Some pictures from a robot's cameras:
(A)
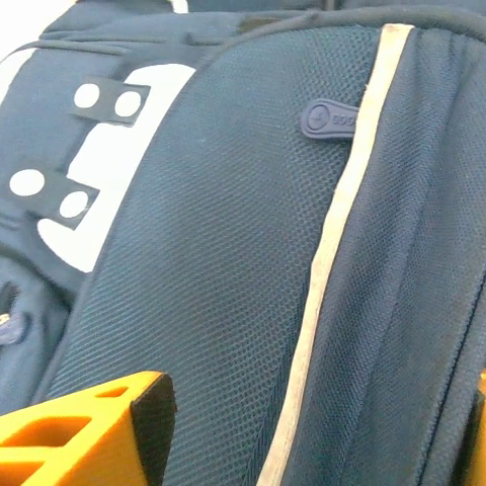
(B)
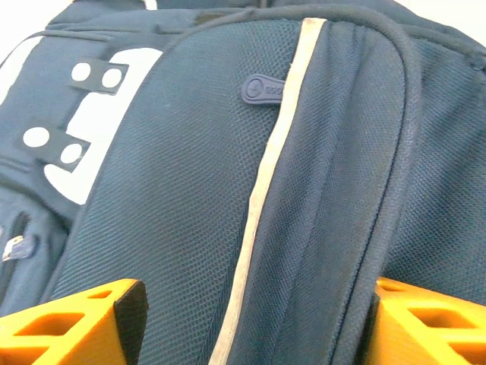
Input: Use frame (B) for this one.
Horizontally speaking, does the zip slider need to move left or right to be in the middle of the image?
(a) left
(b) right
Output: (b) right
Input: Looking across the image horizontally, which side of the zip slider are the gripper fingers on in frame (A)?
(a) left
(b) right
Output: (b) right
